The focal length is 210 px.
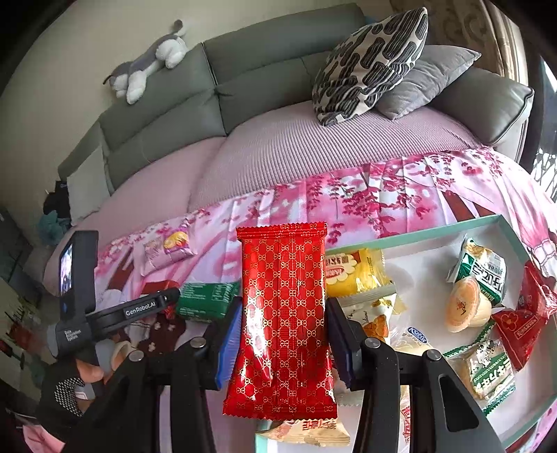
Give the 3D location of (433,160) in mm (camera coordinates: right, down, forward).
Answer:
(257, -144, 276)

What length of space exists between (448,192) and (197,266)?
375 millimetres

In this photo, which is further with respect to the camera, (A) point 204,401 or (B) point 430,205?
(B) point 430,205

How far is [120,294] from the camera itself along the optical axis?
0.947ft

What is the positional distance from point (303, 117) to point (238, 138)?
216 mm

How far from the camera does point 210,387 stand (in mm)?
60

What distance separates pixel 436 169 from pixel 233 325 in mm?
360

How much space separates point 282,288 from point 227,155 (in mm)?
509

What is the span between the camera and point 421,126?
0.35 m

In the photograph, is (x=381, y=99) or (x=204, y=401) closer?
(x=204, y=401)

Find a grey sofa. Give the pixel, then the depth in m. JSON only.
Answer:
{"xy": [251, 79], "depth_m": 0.684}

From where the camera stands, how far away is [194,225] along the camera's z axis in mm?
352

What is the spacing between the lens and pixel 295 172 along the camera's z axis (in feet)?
1.22

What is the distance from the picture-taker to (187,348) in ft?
0.23

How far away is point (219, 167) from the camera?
483 millimetres

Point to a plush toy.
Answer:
[149, 66]

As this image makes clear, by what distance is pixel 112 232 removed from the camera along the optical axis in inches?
20.52

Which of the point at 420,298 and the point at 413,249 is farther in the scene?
the point at 413,249

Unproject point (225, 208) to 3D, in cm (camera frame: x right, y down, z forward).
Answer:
(-10.0, -6.5, 36.1)
